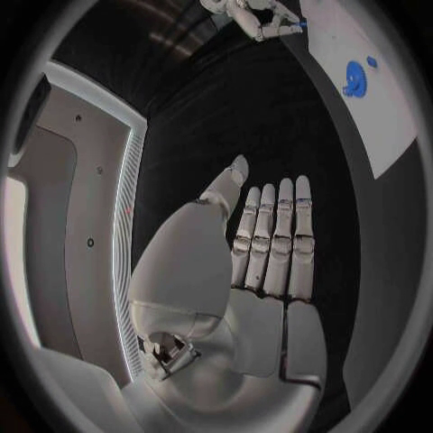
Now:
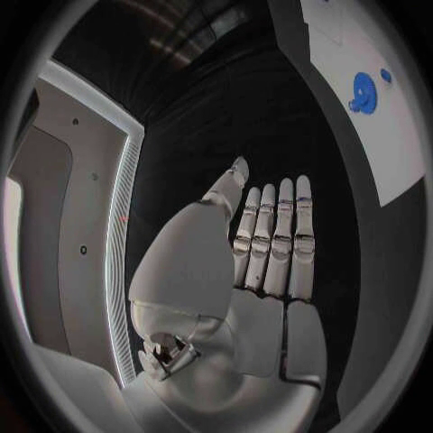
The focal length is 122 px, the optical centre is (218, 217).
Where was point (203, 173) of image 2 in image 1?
[208, 161]
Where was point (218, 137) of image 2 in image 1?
[222, 126]
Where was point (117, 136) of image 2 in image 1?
[120, 130]
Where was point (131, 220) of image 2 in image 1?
[136, 211]
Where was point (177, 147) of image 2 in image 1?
[181, 137]
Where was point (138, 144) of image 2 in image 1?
[141, 136]
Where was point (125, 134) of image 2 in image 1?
[128, 127]
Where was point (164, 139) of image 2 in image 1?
[168, 130]
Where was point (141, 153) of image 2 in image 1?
[144, 145]
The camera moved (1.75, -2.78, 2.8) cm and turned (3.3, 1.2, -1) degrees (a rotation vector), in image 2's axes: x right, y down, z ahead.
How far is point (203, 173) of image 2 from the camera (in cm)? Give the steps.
Match in image 1: (208, 161)
Lens distortion: too large to triangulate
Depth by eye ≈ 72.3 cm
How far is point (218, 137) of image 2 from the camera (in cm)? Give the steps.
Match in image 1: (222, 126)
Lens distortion: too large to triangulate
Depth by eye ≈ 70.9 cm
